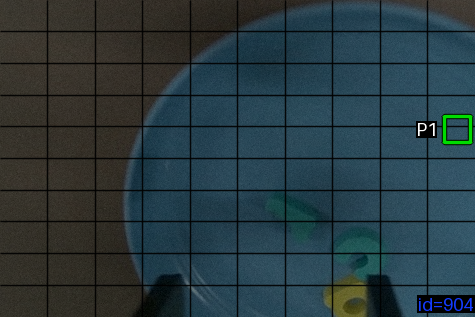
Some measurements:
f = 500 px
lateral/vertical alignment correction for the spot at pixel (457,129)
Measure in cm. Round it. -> 8cm right / 5cm up
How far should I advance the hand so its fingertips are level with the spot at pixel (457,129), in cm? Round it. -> around 6cm
